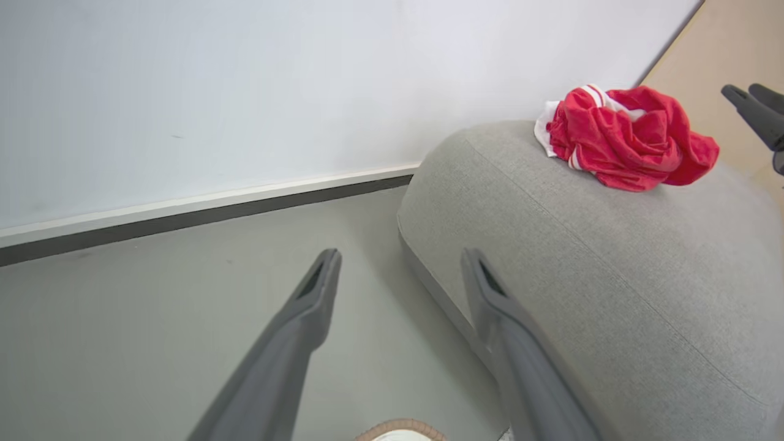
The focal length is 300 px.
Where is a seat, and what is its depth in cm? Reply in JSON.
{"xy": [582, 258], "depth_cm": 36.3}
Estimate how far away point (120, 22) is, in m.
0.332
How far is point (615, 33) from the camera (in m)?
0.935
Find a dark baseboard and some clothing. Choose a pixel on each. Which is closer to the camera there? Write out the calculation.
Dark baseboard: at (214, 212), depth ≈ 59.6 cm
Clothing: at (624, 138), depth ≈ 40.0 cm
Comparison: 40.0 < 59.6
Answer: clothing
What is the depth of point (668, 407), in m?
0.312
